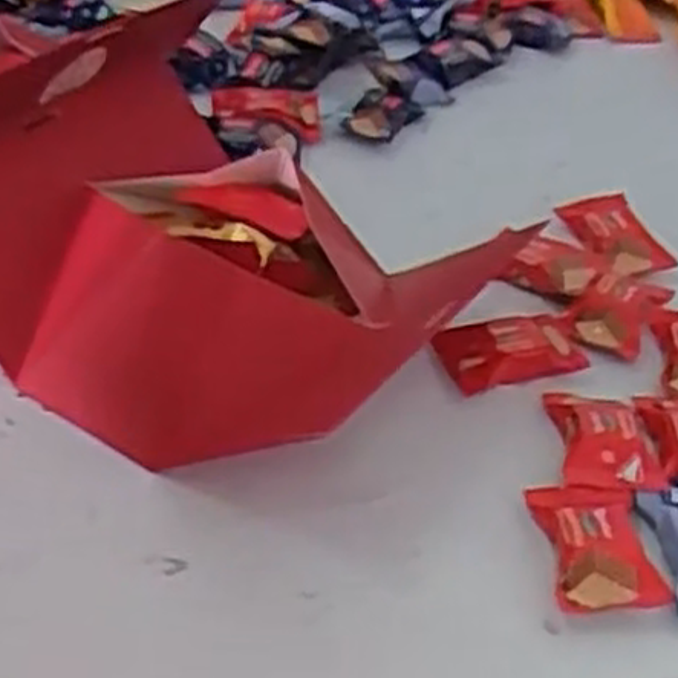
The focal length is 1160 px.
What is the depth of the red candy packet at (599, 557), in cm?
39.4
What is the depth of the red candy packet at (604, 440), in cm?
43.6
